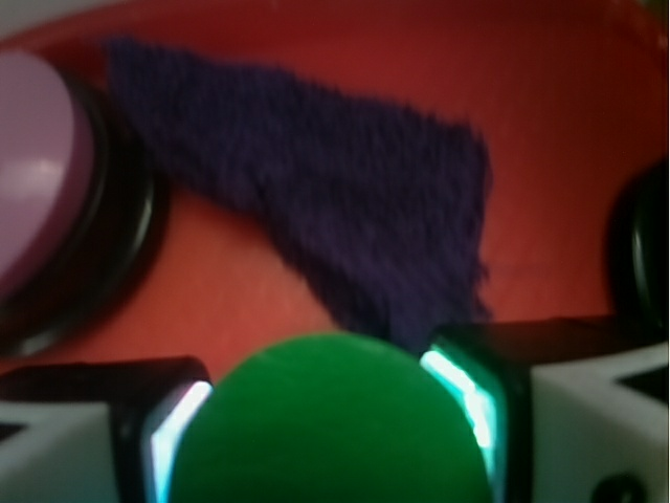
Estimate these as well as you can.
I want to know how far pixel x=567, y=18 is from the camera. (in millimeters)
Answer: 124
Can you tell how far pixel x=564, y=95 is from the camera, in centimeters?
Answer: 11.4
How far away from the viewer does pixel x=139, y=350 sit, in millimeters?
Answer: 92
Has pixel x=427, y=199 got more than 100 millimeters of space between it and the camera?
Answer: No.
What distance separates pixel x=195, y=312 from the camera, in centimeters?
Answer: 9.4
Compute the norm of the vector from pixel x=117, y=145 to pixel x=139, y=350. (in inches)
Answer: 2.1
